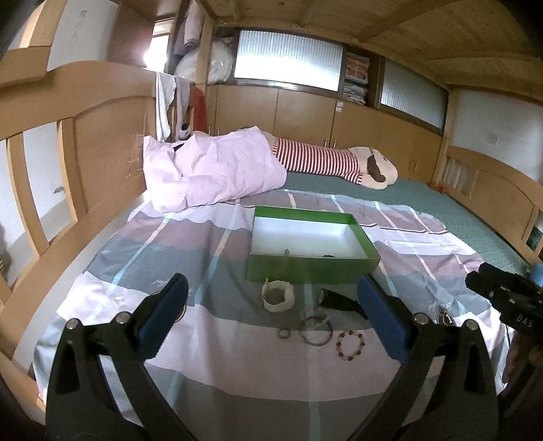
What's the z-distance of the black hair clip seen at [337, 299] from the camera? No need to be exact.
35 cm.
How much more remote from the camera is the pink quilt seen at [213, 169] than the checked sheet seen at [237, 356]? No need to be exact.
41 cm.
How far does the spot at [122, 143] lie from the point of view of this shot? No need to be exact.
47 cm.
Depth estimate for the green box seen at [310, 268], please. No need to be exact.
39 cm.
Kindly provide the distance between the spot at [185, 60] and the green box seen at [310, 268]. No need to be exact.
138 cm.
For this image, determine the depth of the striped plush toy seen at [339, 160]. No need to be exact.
110 cm.
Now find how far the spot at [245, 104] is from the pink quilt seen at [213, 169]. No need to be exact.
73 cm.
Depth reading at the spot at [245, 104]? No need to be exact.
116 cm.
